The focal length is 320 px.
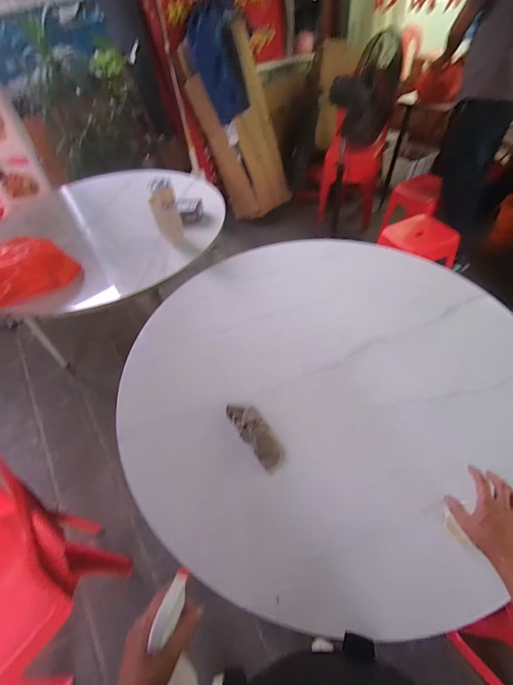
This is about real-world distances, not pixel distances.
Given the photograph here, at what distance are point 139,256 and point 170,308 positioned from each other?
47.44 inches

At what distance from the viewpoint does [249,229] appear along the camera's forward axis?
8.749 feet

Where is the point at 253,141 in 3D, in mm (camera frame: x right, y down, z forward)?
(-20, -1460, 2347)

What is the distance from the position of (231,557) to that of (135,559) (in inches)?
32.26

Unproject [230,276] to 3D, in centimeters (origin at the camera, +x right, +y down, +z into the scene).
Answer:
(-8.7, -22.2, 109.2)

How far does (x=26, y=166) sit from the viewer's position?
1.883m

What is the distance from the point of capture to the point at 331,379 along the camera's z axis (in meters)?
0.906

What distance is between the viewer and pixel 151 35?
199.4cm

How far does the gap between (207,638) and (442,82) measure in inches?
110.78

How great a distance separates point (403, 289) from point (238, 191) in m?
1.936

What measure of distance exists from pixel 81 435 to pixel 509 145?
2.993 meters

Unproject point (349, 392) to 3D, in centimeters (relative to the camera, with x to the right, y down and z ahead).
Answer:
(25.4, 13.6, 87.9)

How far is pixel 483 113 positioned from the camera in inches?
62.14

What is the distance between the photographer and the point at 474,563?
1.940ft

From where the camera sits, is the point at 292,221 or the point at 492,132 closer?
the point at 492,132

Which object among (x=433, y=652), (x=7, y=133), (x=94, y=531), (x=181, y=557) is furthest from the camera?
(x=7, y=133)

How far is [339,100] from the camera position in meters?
1.731

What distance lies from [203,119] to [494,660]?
2.978 m

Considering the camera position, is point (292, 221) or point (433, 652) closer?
point (433, 652)

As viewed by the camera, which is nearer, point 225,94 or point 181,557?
point 181,557

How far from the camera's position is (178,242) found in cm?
131.8

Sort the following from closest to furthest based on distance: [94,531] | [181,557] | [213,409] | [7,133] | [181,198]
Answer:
[181,557] < [213,409] < [94,531] < [181,198] < [7,133]

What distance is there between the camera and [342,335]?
937 mm
